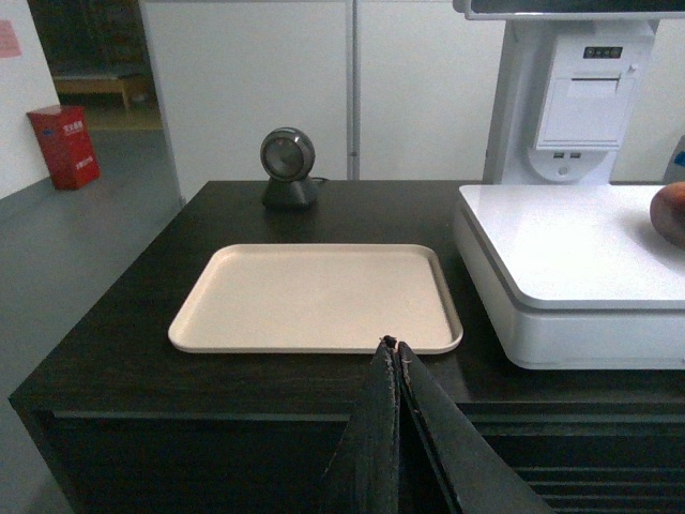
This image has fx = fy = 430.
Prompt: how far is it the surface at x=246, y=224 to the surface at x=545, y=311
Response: About 481 millimetres apart.

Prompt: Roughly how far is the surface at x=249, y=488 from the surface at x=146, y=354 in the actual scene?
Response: Around 165 millimetres, point to point.

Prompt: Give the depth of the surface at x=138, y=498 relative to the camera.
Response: About 427 millimetres from the camera.

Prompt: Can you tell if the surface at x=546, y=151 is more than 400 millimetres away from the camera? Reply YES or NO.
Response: YES

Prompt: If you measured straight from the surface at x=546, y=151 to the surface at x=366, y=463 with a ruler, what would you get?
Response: It's about 651 millimetres.

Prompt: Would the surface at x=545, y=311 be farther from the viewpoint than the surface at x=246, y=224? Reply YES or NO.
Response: NO

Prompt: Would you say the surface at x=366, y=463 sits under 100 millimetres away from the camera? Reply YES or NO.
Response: YES

